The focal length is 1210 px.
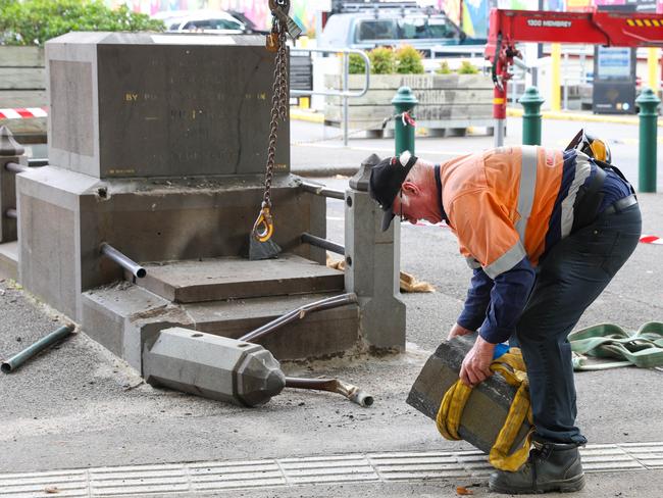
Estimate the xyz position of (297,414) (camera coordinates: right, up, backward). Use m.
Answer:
(-0.16, -0.80, -5.81)

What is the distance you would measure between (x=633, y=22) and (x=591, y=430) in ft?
35.2

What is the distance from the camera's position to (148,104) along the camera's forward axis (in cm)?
718

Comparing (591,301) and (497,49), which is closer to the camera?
(591,301)

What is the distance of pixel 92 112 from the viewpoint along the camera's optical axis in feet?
23.5

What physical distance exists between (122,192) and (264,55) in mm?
1231

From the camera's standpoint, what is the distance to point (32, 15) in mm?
16109

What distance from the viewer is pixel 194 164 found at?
7.38 meters

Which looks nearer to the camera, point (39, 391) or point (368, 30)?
point (39, 391)

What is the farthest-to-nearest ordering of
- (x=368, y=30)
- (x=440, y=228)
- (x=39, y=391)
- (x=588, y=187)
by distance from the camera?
(x=368, y=30) → (x=440, y=228) → (x=39, y=391) → (x=588, y=187)

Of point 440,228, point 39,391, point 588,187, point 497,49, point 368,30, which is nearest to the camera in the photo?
point 588,187

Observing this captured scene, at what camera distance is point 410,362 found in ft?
22.3

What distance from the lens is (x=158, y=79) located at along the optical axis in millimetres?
7184

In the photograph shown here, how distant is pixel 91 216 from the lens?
23.0ft

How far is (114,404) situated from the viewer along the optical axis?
604cm

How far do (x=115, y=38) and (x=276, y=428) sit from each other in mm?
2739

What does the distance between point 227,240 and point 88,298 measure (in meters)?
0.94

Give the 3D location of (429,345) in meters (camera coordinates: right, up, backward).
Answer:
(0.59, -0.58, -7.29)

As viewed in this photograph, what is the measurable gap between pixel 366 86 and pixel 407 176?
44.9ft

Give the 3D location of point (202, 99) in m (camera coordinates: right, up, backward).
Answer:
(-0.78, 0.90, -7.32)

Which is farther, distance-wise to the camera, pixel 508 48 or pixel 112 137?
pixel 508 48

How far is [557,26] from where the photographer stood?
15.1 meters

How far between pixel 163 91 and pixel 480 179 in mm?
3168
